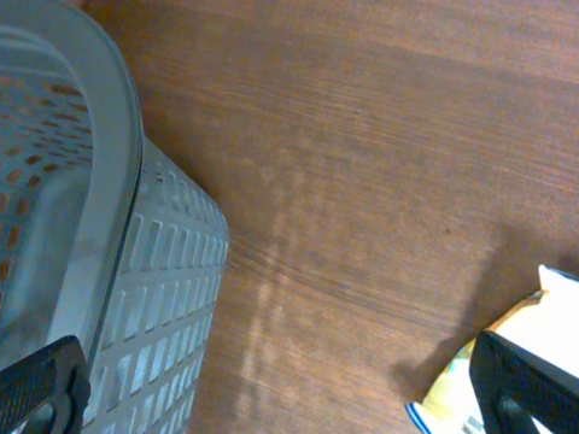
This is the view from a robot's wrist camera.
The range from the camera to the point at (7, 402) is 6.9 centimetres.
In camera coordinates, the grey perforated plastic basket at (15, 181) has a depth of 40.4 centimetres.
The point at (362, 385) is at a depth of 37.8 centimetres.
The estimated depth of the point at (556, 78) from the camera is 38.5 centimetres.
